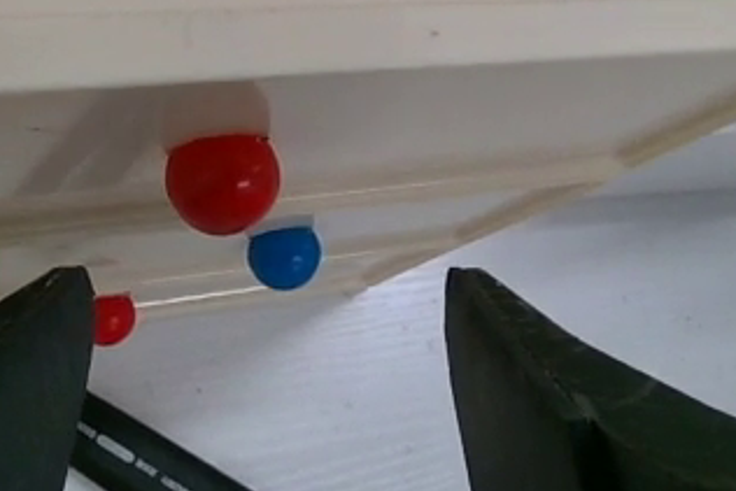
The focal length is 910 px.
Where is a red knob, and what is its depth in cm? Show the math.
Location: (222, 175)
Edge pixels: (166, 184), (278, 184)
Apparent span = 278 - 166 = 112 px
Actual span ~ 1.8 cm
Distance from the camera = focal length * actual span / apparent span = 910 * 1.8 / 112 = 14.6 cm
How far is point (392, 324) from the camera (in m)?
0.371
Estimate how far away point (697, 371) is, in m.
0.411
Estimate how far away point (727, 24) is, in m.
0.142
